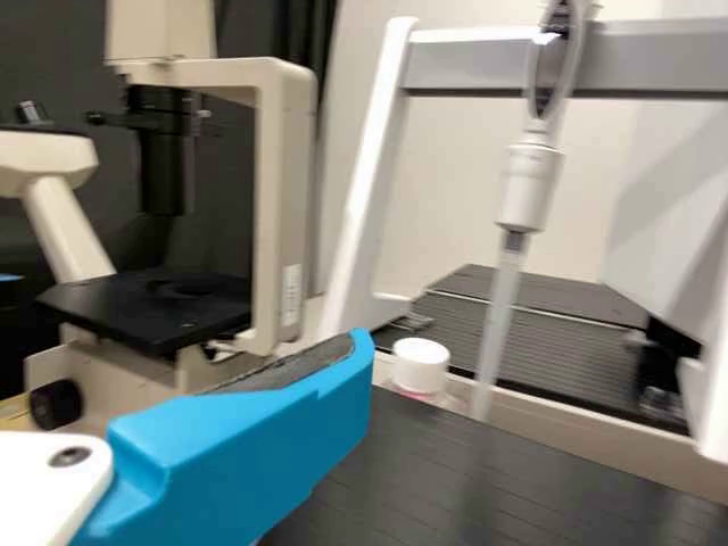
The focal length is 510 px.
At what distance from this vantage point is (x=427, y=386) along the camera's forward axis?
0.394m

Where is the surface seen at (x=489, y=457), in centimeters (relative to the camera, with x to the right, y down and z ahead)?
(7.5, 11.1, 30.7)

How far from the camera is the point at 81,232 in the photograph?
2.017ft

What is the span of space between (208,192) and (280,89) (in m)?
0.877

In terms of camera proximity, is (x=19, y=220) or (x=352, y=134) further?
(x=352, y=134)

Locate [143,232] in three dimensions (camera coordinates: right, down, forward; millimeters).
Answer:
(-465, -84, 1090)

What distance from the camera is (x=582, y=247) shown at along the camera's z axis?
1.105 m

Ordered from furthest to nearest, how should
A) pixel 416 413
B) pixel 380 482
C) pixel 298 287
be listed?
pixel 298 287
pixel 416 413
pixel 380 482

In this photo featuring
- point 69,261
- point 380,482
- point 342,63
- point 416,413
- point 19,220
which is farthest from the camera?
point 342,63

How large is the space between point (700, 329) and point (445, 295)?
0.381 m

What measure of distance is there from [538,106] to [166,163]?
327 millimetres

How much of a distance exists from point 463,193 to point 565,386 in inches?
33.53

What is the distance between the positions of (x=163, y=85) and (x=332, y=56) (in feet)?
3.709

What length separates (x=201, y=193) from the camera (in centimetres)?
120.7

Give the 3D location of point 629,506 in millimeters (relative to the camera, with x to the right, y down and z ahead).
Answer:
(139, 122, 269)

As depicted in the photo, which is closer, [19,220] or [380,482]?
[380,482]

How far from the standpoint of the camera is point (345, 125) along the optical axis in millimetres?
1484

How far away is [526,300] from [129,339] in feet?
1.824

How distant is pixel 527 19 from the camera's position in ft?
3.916

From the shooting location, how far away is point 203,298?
54.4cm

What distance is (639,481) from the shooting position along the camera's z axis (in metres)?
0.294

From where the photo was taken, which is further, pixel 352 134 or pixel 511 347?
pixel 352 134

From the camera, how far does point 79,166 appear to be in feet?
2.140
